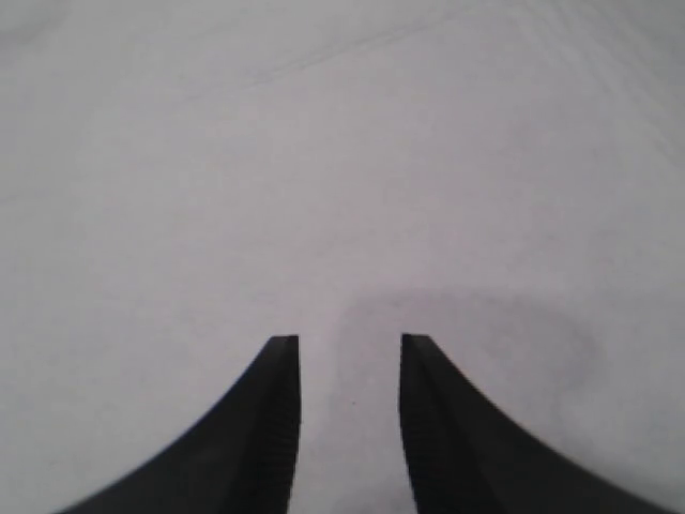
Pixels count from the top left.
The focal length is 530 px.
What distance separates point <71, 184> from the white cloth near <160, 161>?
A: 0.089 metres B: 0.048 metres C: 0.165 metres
B
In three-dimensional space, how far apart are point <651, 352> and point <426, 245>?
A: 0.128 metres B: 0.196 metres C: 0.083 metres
C
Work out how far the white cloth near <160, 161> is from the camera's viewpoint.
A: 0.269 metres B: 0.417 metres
A
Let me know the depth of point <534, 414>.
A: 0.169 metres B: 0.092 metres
A
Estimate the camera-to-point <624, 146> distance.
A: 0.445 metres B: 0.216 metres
B
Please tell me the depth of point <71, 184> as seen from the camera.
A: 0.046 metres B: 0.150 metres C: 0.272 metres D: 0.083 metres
C
